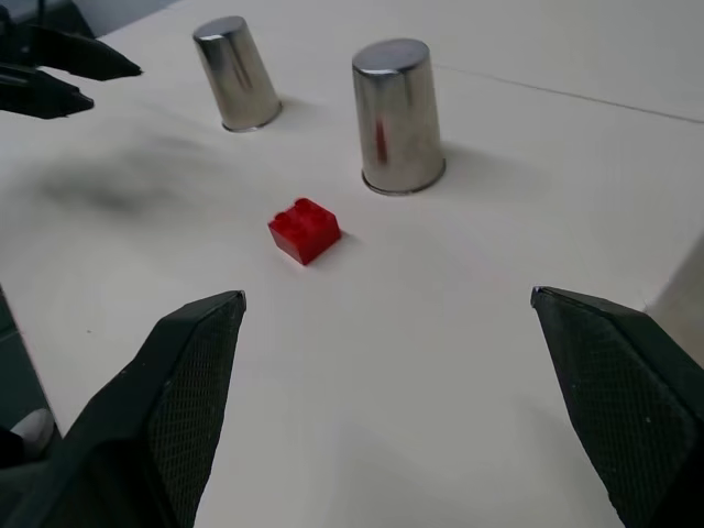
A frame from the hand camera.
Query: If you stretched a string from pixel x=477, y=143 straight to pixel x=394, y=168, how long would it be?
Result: About 3.1 in.
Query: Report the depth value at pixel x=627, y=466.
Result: About 2.7 in.
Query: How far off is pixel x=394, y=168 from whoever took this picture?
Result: About 11.1 in.
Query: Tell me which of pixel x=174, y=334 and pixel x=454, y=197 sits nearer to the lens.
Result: Pixel x=174, y=334.
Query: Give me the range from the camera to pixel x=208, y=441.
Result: About 3.0 in.
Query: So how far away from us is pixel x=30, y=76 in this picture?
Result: About 10.9 in.
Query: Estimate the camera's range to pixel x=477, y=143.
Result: About 12.5 in.
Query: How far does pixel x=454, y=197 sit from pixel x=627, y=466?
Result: About 9.1 in.
